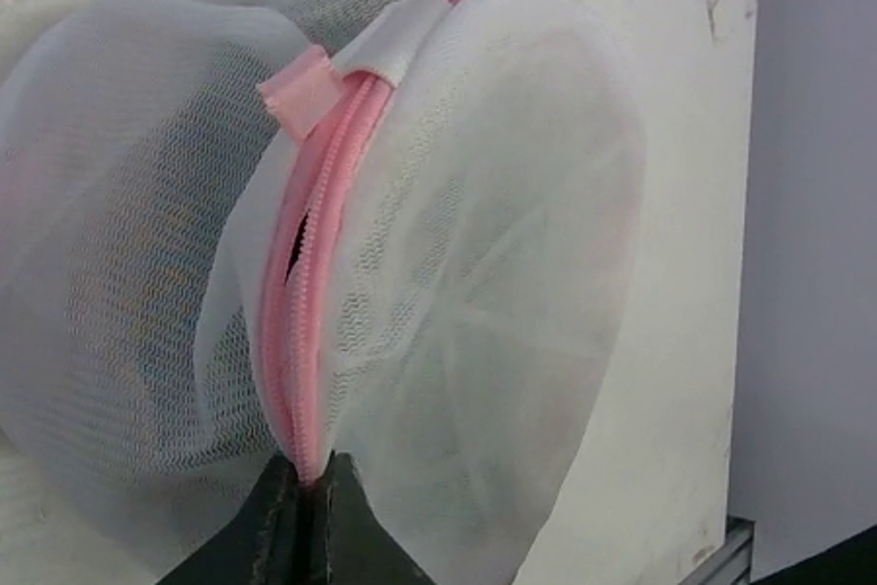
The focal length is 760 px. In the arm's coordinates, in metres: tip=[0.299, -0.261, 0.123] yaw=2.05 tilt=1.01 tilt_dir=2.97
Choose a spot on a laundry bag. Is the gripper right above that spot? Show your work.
Laundry bag: pixel (123, 256)
Where the gripper would land: (73, 390)
Offset right in the picture ≈ -0.019 m (measured parallel to the ground, though from here the point appears right of the landing spot)
Offset up in the picture ≈ 0.040 m
Picture right, in the arm's axes = (cos(yaw), sin(yaw)) = (cos(2.05), sin(2.05)) = (-0.461, 0.887)
Picture up, in the arm's axes = (-sin(yaw), cos(yaw)) = (-0.887, -0.461)
Move = offset right × picture right + offset up × picture up = -0.019 × (-0.461, 0.887) + 0.040 × (-0.887, -0.461) = (-0.027, -0.035) m
New position = tip + move = (0.299, -0.261) + (-0.027, -0.035) = (0.272, -0.296) m
Distance to move = √((-0.027)² + (-0.035)²) = 0.044 m
Lined up (within 0.02 m)? 0.044 ≥ 0.02, so no
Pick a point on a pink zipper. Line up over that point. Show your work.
Pink zipper: pixel (310, 275)
Where the gripper would land: (73, 390)
Offset right in the picture ≈ -0.014 m (measured parallel to the ground, though from here the point appears right of the landing spot)
Offset up in the picture ≈ 0.038 m
Picture right, in the arm's axes = (cos(yaw), sin(yaw)) = (cos(2.05), sin(2.05)) = (-0.461, 0.887)
Picture up, in the arm's axes = (-sin(yaw), cos(yaw)) = (-0.887, -0.461)
Move = offset right × picture right + offset up × picture up = -0.014 × (-0.461, 0.887) + 0.038 × (-0.887, -0.461) = (-0.027, -0.030) m
New position = tip + move = (0.299, -0.261) + (-0.027, -0.030) = (0.272, -0.291) m
Distance to move = √((-0.027)² + (-0.030)²) = 0.040 m
Lined up before moving (within 0.02 m)? 0.040 ≥ 0.02, so no
